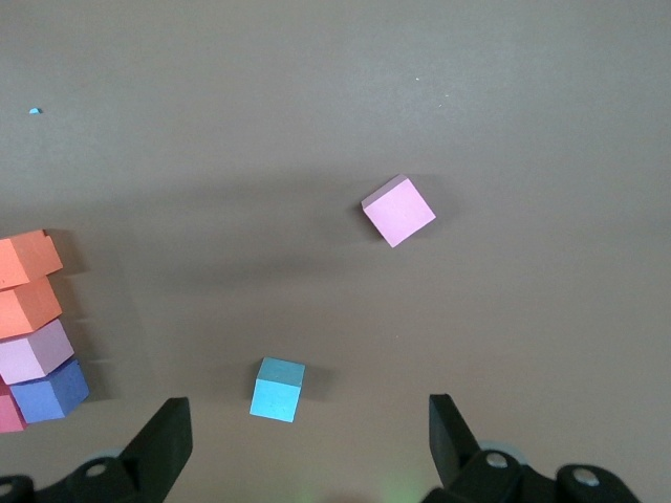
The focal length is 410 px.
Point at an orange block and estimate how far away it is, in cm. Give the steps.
Pixel: (28, 306)
Opposite edges: (18, 286), (33, 330)
Size in the image = sqrt((33 - 18)^2 + (330 - 286)^2) = 46 px
Physical size ≈ 6.0 cm
Distance from the camera = focal length * physical size / size in the image = 410 * 6.0 / 46 = 53.5 cm
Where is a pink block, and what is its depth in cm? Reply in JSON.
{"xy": [28, 356], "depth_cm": 53.6}
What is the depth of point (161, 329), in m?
0.591
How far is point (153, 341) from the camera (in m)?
0.596
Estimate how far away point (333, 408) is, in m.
0.620
